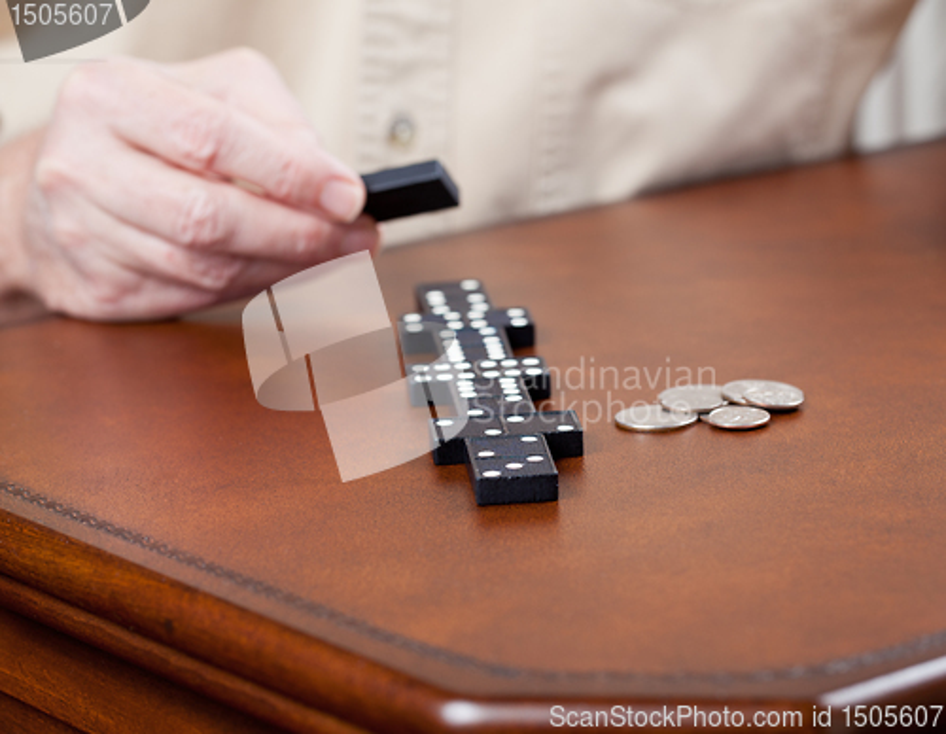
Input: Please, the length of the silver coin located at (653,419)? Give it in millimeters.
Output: 23 mm.
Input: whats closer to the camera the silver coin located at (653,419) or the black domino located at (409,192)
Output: The silver coin.
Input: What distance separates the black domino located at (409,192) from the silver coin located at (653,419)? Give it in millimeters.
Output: 142 mm.
